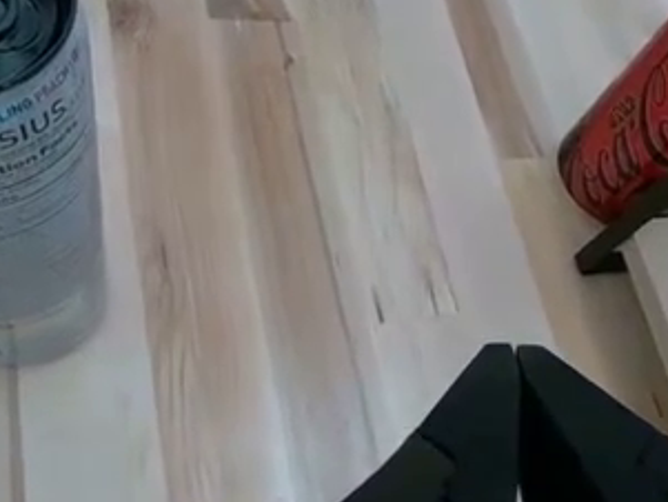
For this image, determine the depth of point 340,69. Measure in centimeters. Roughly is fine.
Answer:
36cm
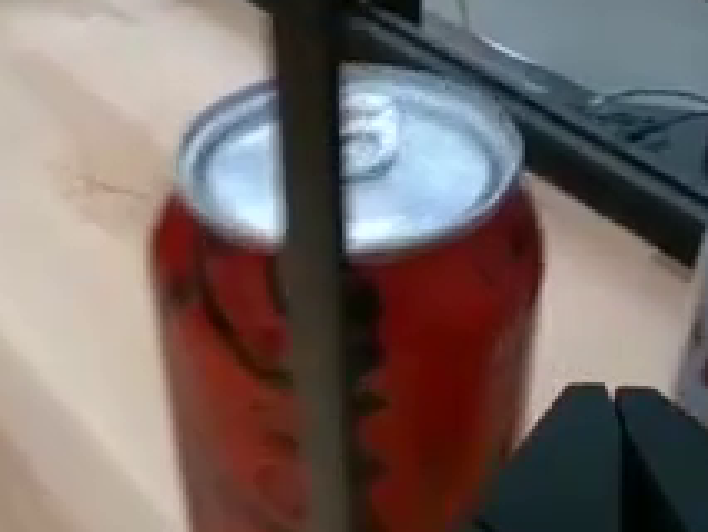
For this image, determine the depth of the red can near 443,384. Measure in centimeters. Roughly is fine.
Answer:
16cm
